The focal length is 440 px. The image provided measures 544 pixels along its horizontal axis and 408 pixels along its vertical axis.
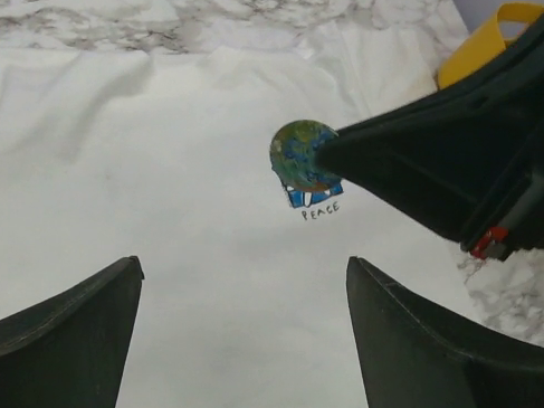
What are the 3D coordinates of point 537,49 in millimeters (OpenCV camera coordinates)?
(103, -60, 172)

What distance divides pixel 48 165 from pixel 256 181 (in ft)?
0.648

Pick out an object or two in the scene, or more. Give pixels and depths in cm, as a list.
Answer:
- brooch (303,154): 23.0 cm

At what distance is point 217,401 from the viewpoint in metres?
0.370

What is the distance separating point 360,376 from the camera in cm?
43.6

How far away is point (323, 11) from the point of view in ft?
1.955

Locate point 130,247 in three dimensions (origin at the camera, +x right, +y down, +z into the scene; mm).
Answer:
(-126, 39, 382)

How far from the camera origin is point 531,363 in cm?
6.2

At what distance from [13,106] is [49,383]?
0.339m

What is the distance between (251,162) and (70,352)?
380 millimetres

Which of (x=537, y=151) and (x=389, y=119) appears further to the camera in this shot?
(x=389, y=119)

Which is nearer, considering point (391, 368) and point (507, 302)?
point (391, 368)

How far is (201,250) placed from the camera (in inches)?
16.12

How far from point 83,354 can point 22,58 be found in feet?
1.214

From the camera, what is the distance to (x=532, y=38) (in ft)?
0.592

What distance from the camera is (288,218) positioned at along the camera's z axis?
1.516 ft

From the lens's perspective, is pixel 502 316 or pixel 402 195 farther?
pixel 502 316

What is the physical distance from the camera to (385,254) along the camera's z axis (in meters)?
0.500
